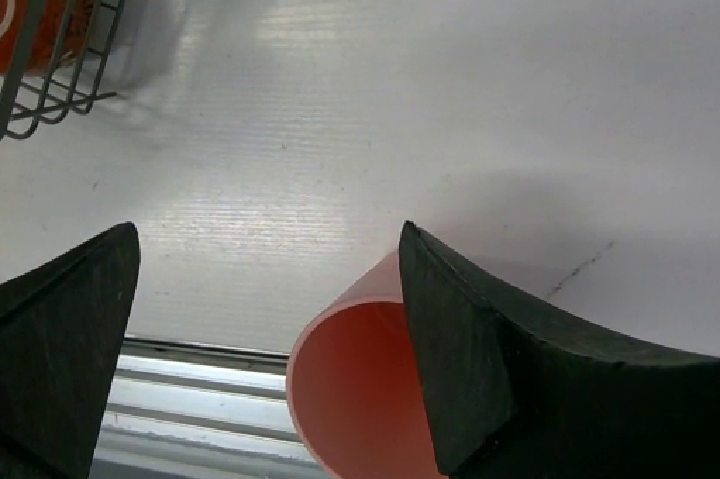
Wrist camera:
If a ripple spread out evenly in all directions from the camera, which object would it pass first, the salmon-pink tumbler seen at [374, 399] or the metal rail seen at [190, 399]? the salmon-pink tumbler
Sweeping across the picture rightward, which of the metal rail seen at [190, 399] or the salmon-pink tumbler seen at [374, 399] gets touched last? the salmon-pink tumbler
Scanning the image column by column from left to right, which do you reach first, the salmon-pink tumbler seen at [374, 399] or the red mug seen at [7, 4]? the red mug
Scanning sideways across the image, starting from which edge, right or left, would the metal rail seen at [190, 399] turn up sooner? left
